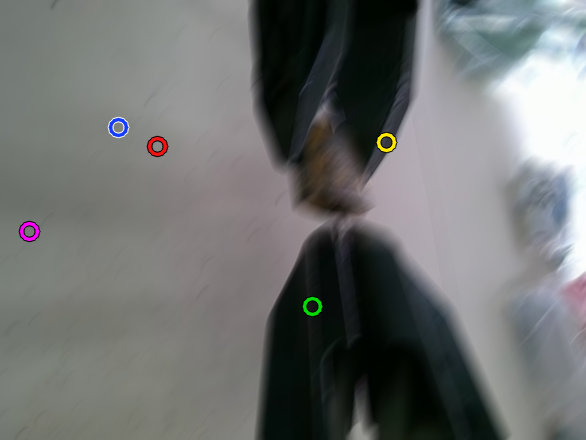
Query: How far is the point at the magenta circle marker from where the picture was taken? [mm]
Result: 112
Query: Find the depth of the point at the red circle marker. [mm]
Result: 152
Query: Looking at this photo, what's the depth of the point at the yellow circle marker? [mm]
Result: 106
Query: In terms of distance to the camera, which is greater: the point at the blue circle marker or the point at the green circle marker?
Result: point at the blue circle marker
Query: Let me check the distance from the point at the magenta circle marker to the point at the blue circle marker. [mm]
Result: 52
